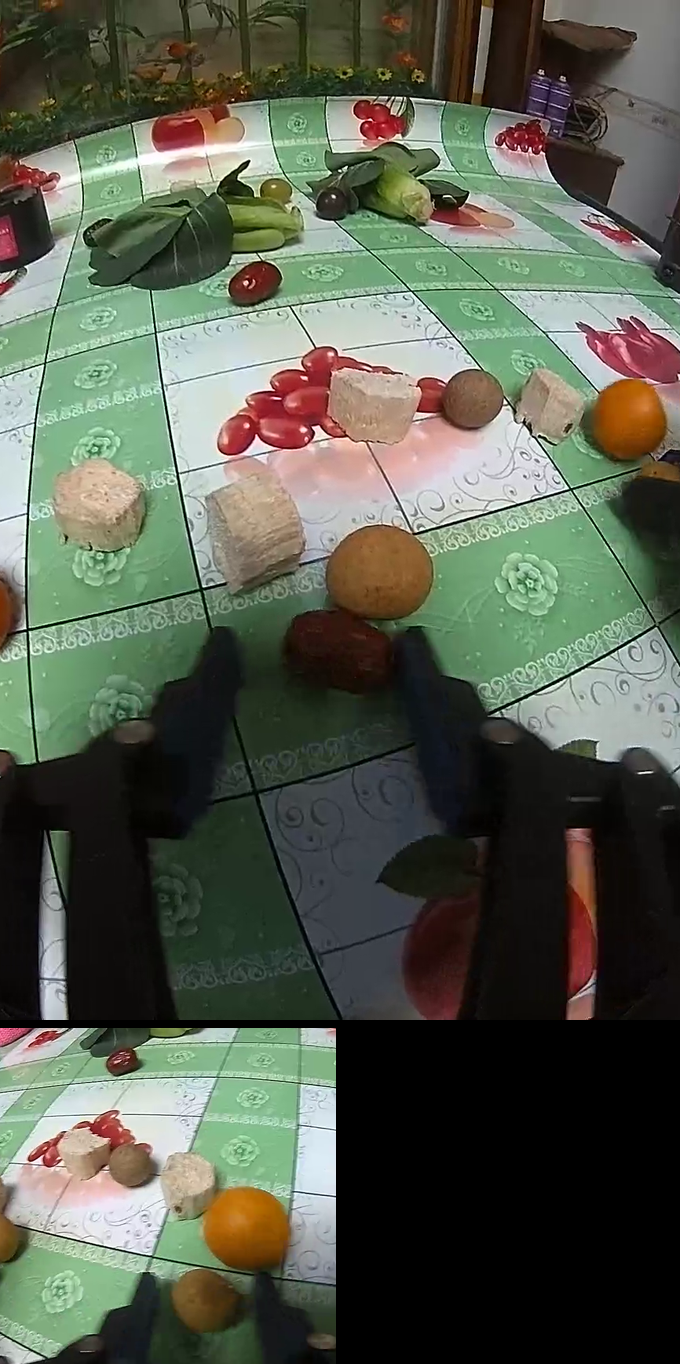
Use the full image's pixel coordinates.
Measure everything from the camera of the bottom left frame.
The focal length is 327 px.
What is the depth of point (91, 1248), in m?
0.15
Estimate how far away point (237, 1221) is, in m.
0.12
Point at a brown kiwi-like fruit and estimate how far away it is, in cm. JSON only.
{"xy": [203, 1300], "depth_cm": 10.9}
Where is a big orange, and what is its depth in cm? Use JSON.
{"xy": [247, 1228], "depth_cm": 11.7}
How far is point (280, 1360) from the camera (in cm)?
7.6
